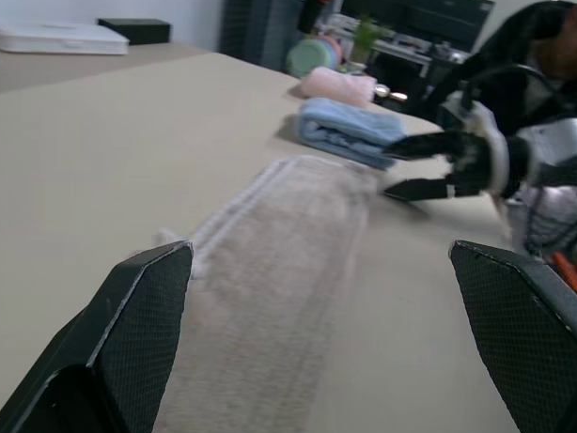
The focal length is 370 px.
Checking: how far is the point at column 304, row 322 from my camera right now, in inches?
8.8 in
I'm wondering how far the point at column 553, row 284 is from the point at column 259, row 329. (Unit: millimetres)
164 mm
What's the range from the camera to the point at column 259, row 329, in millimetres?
209 mm
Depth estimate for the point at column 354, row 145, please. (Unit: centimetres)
48.5 cm
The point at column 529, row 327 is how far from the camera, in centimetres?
6.8 cm
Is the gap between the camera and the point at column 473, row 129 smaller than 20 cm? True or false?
false
